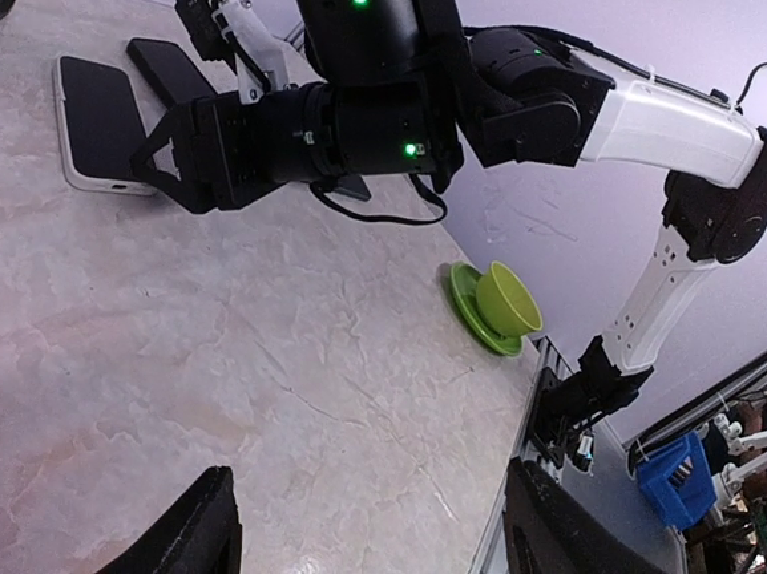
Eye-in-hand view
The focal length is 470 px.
As shown by the wrist cam, the gripper reaches the black phone seen at [100, 121] in aim by moving up.
Counting only the direction the gripper points, the black phone seen at [100, 121] is ahead of the jaw tips by 26.1 centimeters.
To grasp the black phone seen at [100, 121], the jaws have to slide left.
